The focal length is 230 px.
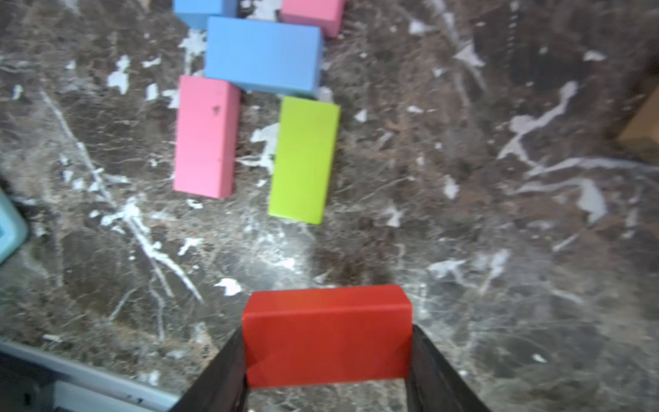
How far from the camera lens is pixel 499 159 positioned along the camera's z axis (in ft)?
0.417

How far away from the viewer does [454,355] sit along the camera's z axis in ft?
0.470

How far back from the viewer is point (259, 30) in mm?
118

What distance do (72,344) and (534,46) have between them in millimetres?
356

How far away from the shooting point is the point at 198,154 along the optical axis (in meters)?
0.131

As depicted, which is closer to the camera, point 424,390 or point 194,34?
point 424,390

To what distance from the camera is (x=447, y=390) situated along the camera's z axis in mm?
63

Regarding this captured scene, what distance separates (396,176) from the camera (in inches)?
5.30

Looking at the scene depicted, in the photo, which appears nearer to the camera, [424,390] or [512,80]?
[424,390]

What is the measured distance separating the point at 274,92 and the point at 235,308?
0.133 metres

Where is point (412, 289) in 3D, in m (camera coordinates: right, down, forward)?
(0.050, 0.047, 0.141)

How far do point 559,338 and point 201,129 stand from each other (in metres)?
0.233

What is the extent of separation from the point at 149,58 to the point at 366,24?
13.4cm

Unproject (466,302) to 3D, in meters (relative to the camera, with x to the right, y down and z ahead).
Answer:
(0.082, 0.054, 0.138)

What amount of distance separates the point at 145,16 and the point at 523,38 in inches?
8.43

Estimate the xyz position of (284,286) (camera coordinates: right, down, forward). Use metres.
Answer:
(-0.029, 0.049, 0.151)

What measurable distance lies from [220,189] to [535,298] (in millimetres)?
190

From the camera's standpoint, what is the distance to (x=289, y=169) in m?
0.125

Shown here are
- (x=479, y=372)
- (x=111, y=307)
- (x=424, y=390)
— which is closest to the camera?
(x=424, y=390)

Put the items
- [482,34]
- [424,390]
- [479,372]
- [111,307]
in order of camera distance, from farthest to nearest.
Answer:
[111,307]
[479,372]
[482,34]
[424,390]

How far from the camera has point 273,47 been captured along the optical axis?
11.9 centimetres

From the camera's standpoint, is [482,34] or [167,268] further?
[167,268]

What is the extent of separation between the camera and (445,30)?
12.3 centimetres
